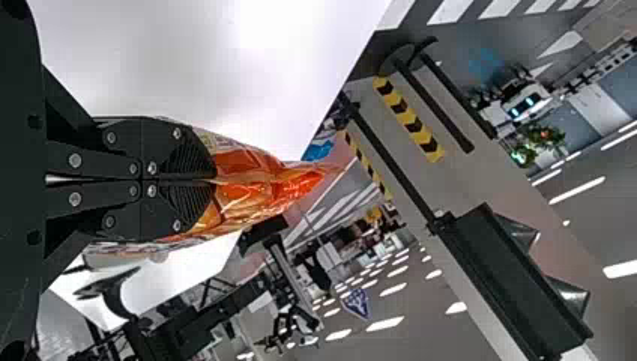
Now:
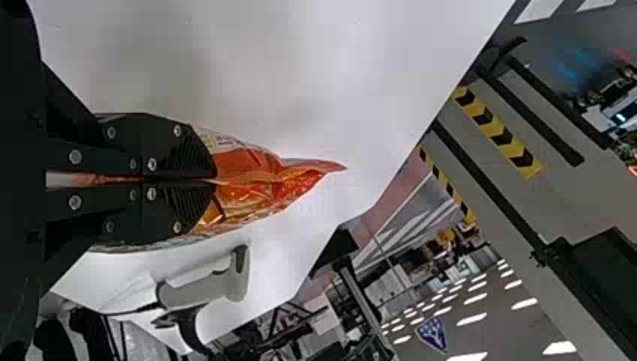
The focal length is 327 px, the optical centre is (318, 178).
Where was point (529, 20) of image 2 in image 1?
[439, 22]
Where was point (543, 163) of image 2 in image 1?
[445, 149]
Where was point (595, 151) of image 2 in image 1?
[484, 141]
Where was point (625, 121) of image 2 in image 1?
[518, 115]
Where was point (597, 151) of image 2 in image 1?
[485, 141]
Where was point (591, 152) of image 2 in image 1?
[481, 142]
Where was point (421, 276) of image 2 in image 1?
[350, 252]
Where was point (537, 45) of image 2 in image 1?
[449, 45]
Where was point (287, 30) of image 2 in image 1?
[189, 52]
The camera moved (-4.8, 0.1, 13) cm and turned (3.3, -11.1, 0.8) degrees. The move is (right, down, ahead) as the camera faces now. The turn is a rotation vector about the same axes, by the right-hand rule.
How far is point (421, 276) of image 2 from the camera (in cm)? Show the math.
Same point in image 1: (350, 252)
Lens distortion: small
Without the rotation = (350, 252) rotated by (-3.3, 11.1, -0.8) degrees = (418, 275)
Disparity in x = 418 - 421 = -3 px, too small to triangulate
Depth by eye ~ 1047.9 cm
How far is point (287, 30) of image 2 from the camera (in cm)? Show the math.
Same point in image 1: (189, 52)
Lens distortion: small
Without the rotation = (189, 52) rotated by (-3.3, 11.1, -0.8) degrees = (258, 81)
Disparity in y = 81 - 30 = 51 px
Pixels from centre = 81 - 178 = -97 px
Depth = (focal length * move down - pixels from centre * move ahead) / disparity = (327 * 0.1 - (-97) * 13) / 51 = (32.7 - (-1261)) / 51 = 1293.7 / 51 = 25.4 cm
